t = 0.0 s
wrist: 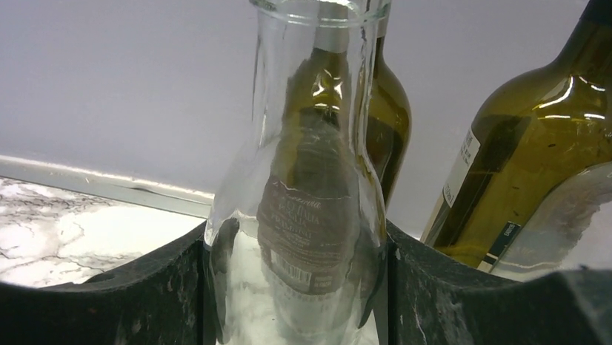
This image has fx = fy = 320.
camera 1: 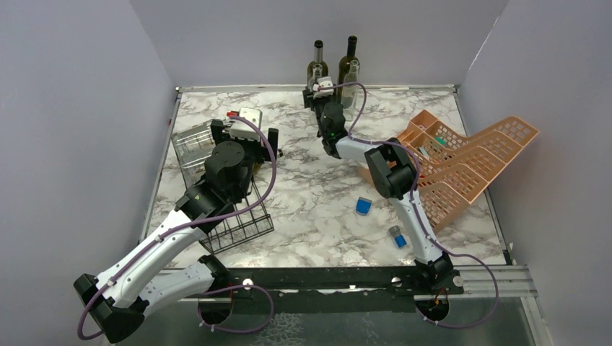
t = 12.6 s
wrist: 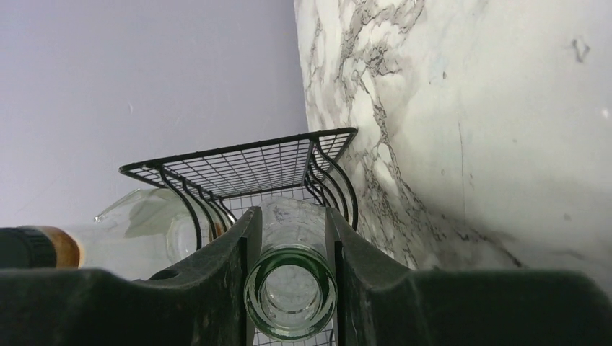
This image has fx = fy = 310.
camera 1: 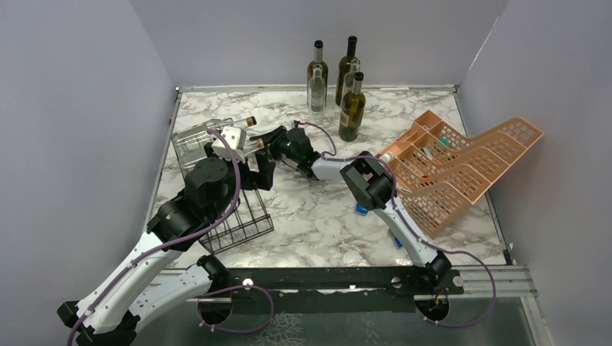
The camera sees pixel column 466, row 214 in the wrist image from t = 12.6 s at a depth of 10 centimeters.
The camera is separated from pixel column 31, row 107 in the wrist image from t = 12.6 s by 45 centimeters.
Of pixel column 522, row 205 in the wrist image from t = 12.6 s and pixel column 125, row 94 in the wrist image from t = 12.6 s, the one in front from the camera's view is pixel column 522, row 205 in the wrist image from t = 12.6 s.
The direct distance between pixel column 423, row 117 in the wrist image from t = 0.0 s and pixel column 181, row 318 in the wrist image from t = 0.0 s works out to 25 centimeters.
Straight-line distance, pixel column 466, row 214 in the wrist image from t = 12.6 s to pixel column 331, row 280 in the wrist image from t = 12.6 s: 5 centimeters.
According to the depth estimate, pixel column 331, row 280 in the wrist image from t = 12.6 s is 12 centimeters from the camera.
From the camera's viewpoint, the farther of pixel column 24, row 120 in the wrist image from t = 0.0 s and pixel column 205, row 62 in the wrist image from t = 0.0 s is pixel column 24, row 120 in the wrist image from t = 0.0 s.
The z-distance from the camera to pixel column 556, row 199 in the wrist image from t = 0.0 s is 13 centimeters.
